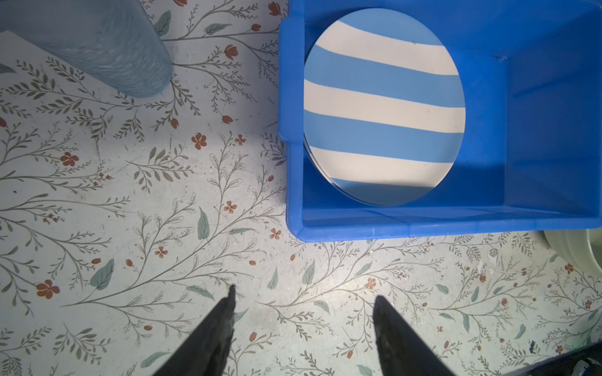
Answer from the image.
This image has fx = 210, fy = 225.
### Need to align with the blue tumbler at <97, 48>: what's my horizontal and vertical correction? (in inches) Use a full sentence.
Move 5.4 inches left and 4.0 inches up to align with the blue tumbler at <97, 48>.

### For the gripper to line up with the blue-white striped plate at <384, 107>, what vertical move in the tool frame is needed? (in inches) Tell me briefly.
Offset is 2.2 inches up.

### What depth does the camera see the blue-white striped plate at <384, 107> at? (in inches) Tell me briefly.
Estimated at 9.5 inches.

